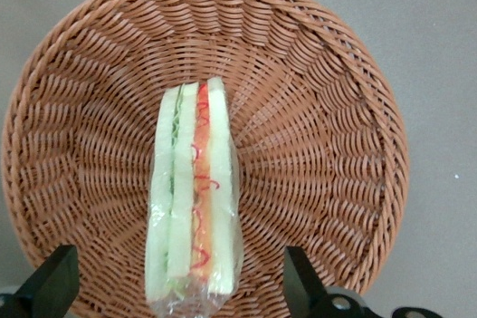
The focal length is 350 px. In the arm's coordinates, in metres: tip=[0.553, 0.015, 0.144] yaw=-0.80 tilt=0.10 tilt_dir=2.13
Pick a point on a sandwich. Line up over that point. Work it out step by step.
Sandwich: pixel (194, 197)
Spot straight below the gripper: (193, 224)
Offset right in the image ≈ -0.001 m
Offset up in the image ≈ 0.012 m
Image right, in the arm's axes = (cos(yaw), sin(yaw)) = (cos(-0.80), sin(-0.80)) = (0.697, -0.717)
Image up, in the arm's axes = (-sin(yaw), cos(yaw)) = (0.717, 0.697)
Move = offset right · image right + offset up · image up = -0.001 · (0.697, -0.717) + 0.012 · (0.717, 0.697) = (0.008, 0.009) m
New position = tip + move = (0.553, 0.015) + (0.008, 0.009) = (0.561, 0.024) m
Length of the move = √(0.008² + 0.009²) = 0.012 m
Already lined up (within 0.02 m)? 0.012 < 0.02, so yes
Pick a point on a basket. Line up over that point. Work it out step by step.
Basket: pixel (81, 142)
Spot straight below the gripper: (193, 224)
Offset right in the image ≈ -0.110 m
Offset up in the image ≈ 0.030 m
Image right, in the arm's axes = (cos(yaw), sin(yaw)) = (cos(-0.80), sin(-0.80)) = (0.697, -0.717)
Image up, in the arm's axes = (-sin(yaw), cos(yaw)) = (0.717, 0.697)
Move = offset right · image right + offset up · image up = -0.110 · (0.697, -0.717) + 0.030 · (0.717, 0.697) = (-0.055, 0.100) m
New position = tip + move = (0.553, 0.015) + (-0.055, 0.100) = (0.498, 0.115) m
Length of the move = √((-0.055)² + 0.100²) = 0.114 m
Already lined up (within 0.02 m)? 0.114 ≥ 0.02, so no
